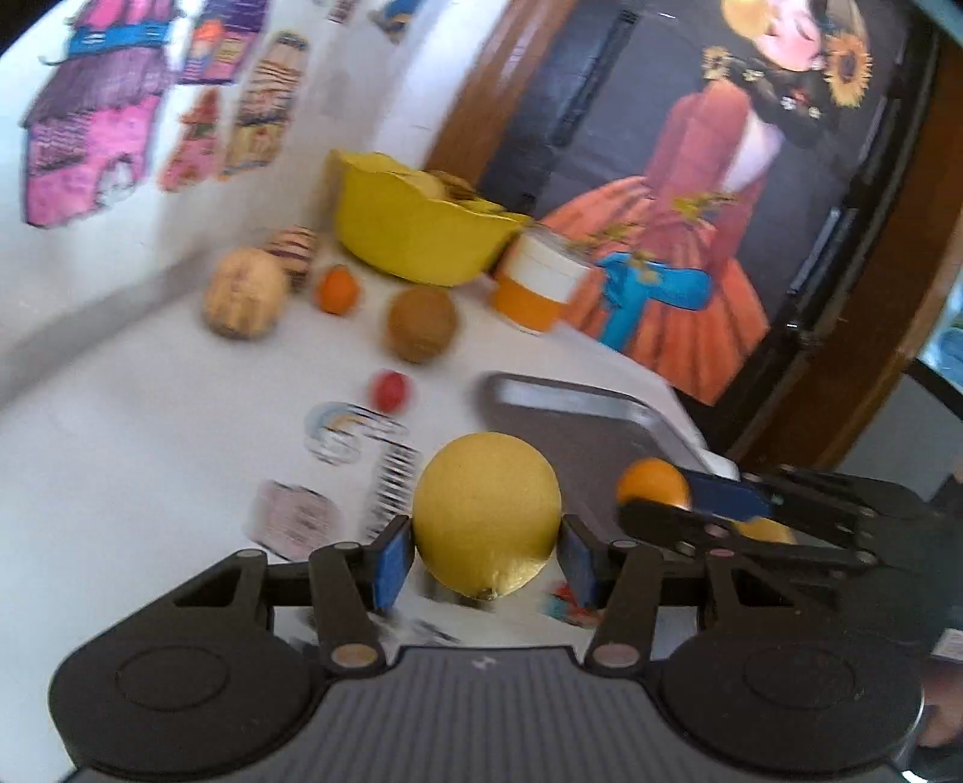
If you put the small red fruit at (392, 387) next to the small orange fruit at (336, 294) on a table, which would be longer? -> the small orange fruit
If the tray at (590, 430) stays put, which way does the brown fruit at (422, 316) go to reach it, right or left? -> right
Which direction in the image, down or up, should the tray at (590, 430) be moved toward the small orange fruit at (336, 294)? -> up
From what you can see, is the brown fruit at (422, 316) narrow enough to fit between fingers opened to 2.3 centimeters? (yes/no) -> no
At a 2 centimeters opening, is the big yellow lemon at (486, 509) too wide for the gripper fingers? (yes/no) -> yes
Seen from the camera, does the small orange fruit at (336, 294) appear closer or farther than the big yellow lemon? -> farther
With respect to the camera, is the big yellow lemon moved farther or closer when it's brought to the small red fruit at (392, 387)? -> farther
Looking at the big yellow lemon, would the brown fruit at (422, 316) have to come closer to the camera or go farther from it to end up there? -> closer
